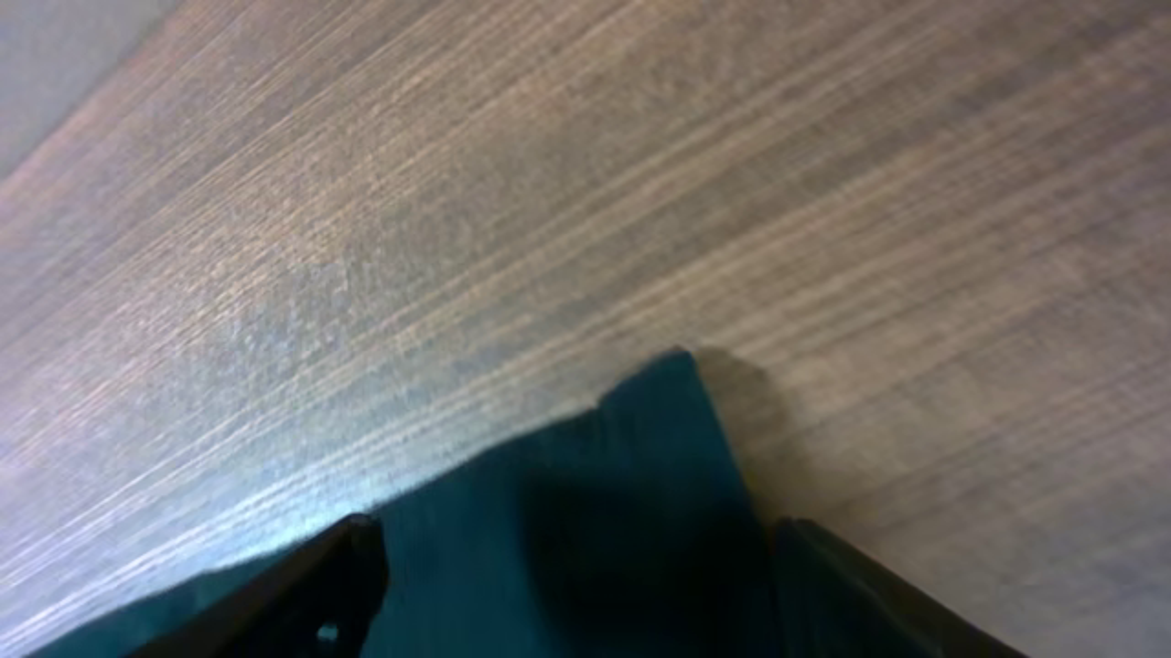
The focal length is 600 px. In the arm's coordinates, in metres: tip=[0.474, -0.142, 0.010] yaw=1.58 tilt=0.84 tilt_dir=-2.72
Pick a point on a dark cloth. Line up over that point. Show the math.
Dark cloth: at (579, 549)
Spot straight below the gripper: (622, 542)
Error right in the image ≈ -0.010 m
Error up in the image ≈ -0.002 m
Image right, in the arm's axes = (cos(yaw), sin(yaw)) = (cos(1.58), sin(1.58)) = (-0.009, 1.000)
Image up, in the arm's axes = (-sin(yaw), cos(yaw)) = (-1.000, -0.009)
Move = error right × image right + error up × image up = -0.010 × (-0.009, 1.000) + (-0.002) × (-1.000, -0.009) = (0.002, -0.010) m
Goal = tip + move = (0.474, -0.142) + (0.002, -0.010) = (0.476, -0.152) m
Distance to move = √(0.002² + (-0.010)²) = 0.010 m
Lined up before the move (within 0.02 m)? 0.010 < 0.02, so yes
